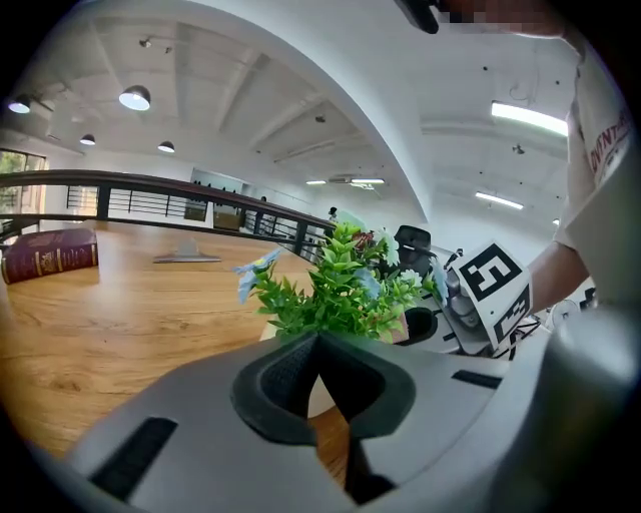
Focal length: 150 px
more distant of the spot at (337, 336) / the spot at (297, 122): the spot at (297, 122)
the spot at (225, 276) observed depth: 0.320 m
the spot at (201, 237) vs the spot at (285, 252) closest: the spot at (201, 237)
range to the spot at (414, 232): 1.114 m
